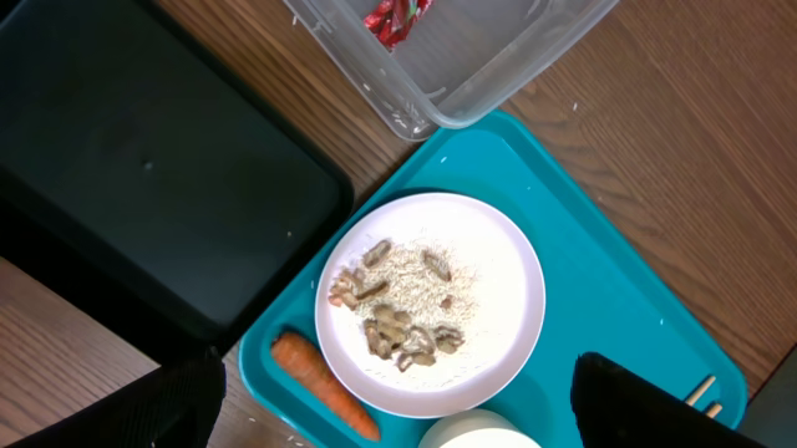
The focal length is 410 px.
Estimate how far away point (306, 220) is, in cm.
31.7
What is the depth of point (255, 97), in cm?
29.8
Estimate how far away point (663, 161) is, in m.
0.36
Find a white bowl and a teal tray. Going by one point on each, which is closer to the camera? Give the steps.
White bowl: pixel (441, 217), depth ≈ 32.6 cm
Teal tray: pixel (615, 315), depth ≈ 36.8 cm
Compare the depths: 32.6 < 36.8
Closer: white bowl
